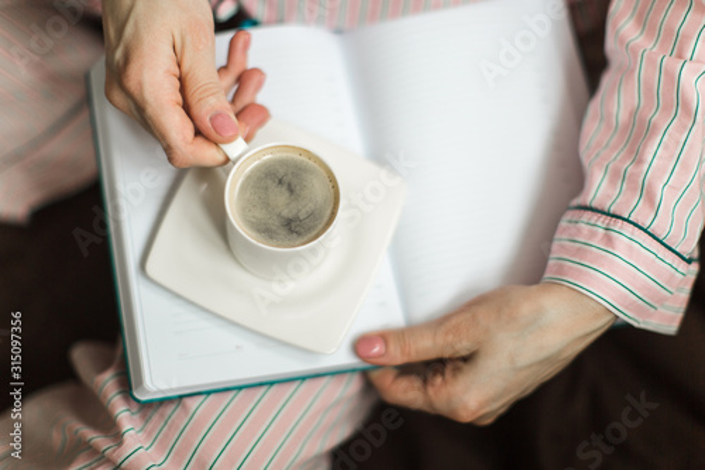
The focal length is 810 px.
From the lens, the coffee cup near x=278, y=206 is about seventeen inches away.
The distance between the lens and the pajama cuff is seventeen inches.
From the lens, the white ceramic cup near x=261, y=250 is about sixteen inches away.
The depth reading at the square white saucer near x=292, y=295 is eighteen inches.
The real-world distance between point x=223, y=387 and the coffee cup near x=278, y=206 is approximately four inches.
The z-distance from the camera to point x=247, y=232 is sixteen inches.
